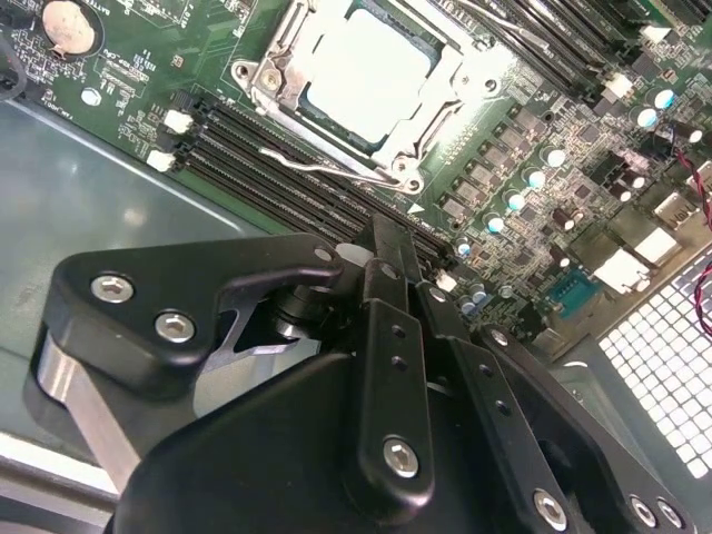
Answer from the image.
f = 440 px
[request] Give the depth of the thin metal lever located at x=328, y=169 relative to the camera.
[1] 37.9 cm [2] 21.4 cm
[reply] [2]
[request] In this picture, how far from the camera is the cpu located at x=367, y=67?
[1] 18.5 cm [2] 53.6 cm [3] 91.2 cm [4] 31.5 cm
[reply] [1]
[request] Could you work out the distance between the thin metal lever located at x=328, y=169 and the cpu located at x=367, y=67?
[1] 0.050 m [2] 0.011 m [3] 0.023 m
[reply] [1]
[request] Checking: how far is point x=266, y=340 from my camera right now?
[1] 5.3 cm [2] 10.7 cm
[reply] [2]
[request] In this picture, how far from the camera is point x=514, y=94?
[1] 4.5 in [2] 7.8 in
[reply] [2]
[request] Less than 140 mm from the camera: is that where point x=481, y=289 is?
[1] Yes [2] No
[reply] [2]
